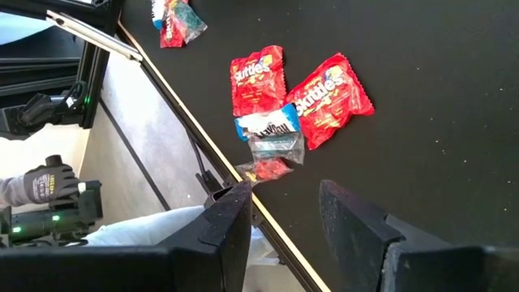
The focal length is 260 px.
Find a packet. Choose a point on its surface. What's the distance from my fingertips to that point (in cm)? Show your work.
Where the fingertips would meet: at (290, 191), depth ≈ 10.9 cm
Packet: at (328, 97), depth ≈ 26.2 cm
Ahead = object depth - fingertip depth = 26.2 - 10.9 = 15.3 cm
Right of the fingertips ≈ 5.3 cm
Down from the fingertips ≈ -6.8 cm
Total distance = √(ahead² + right² + down²) = √(15.3² + 5.3² + (-6.8)²) = 17.6 cm
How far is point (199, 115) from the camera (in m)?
0.401
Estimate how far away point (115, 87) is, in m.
2.296
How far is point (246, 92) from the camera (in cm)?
32.2
